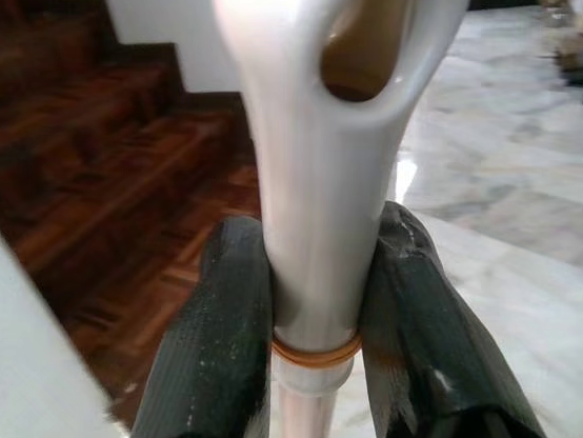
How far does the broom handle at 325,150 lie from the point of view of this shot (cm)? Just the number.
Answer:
6.1
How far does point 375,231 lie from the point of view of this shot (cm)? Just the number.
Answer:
7.7
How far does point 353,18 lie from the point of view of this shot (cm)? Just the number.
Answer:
7.6
